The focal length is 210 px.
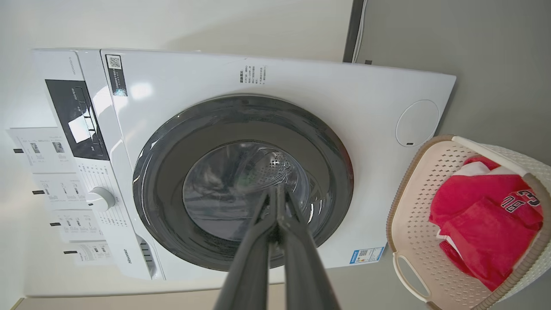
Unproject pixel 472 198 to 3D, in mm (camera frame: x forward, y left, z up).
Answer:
(381, -363, -49)

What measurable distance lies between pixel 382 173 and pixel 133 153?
60.2cm

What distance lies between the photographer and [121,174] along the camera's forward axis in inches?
19.67

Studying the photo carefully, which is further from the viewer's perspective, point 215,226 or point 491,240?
point 215,226

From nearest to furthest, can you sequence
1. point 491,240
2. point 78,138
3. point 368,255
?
point 491,240, point 78,138, point 368,255

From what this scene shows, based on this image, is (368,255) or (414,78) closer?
(414,78)

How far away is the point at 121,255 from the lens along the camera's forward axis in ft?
2.075

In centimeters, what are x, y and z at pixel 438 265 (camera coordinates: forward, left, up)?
(46.6, -36.7, -21.1)

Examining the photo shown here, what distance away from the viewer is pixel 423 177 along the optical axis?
42.7cm

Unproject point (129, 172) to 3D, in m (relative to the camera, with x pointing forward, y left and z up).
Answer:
(0.497, 0.348, -0.001)

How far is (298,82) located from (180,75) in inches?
9.06

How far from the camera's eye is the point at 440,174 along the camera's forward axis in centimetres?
42.0

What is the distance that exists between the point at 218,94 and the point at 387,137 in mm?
395

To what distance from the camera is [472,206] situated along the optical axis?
0.371 metres

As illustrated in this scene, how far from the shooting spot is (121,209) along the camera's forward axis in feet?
1.803

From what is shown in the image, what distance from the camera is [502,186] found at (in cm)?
34.4

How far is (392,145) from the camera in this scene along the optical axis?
1.679 ft

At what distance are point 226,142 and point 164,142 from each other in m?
0.119

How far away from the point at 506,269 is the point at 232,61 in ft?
1.936

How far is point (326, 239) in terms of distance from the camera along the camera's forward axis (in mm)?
575

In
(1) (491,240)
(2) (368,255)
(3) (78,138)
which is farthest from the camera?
(2) (368,255)

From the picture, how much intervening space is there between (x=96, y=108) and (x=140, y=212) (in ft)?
0.803

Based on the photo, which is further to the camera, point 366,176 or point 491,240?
point 366,176
